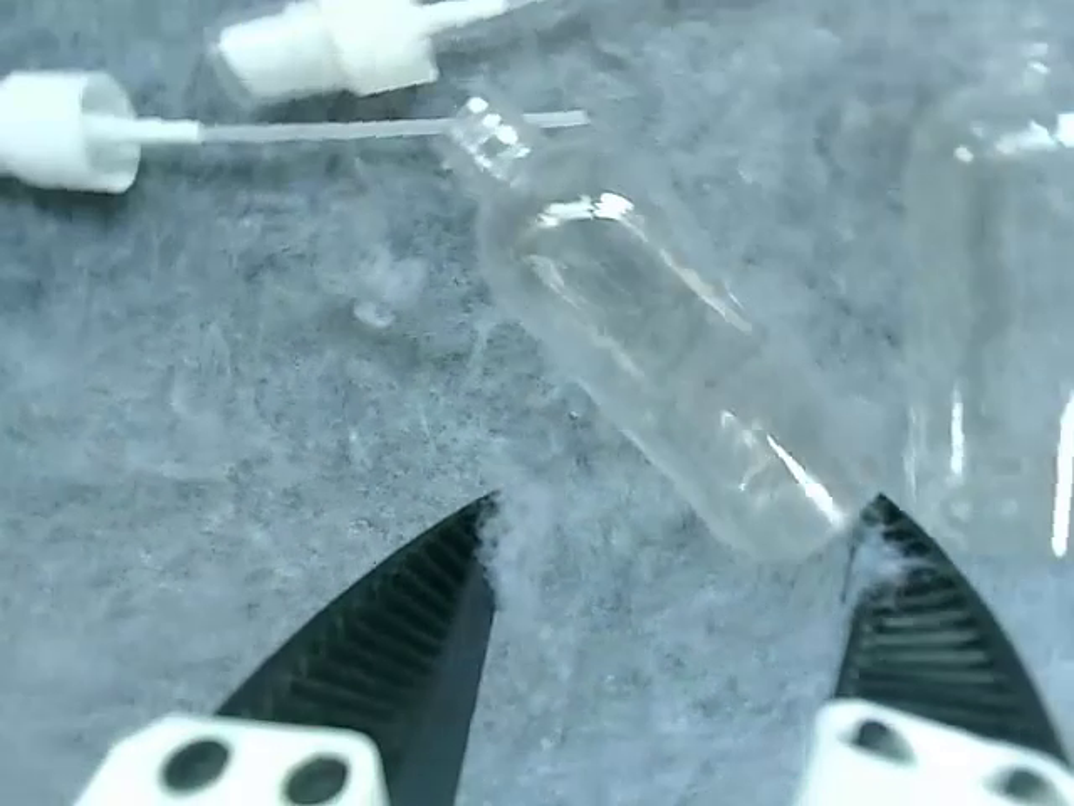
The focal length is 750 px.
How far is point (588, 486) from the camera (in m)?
0.19
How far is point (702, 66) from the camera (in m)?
0.17
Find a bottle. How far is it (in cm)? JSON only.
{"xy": [717, 402], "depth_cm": 18.9}
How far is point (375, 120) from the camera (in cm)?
16.7
